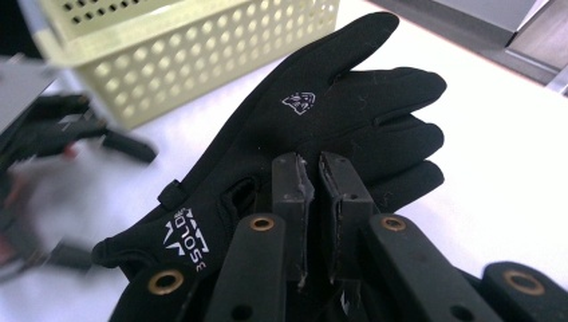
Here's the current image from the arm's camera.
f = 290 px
<question>The black glove located at [335, 113] — depth? Use a full sentence. It may not be in the frame, in which case answer "none".</question>
<answer>The camera sees the black glove located at [335, 113] at a depth of 117 mm.</answer>
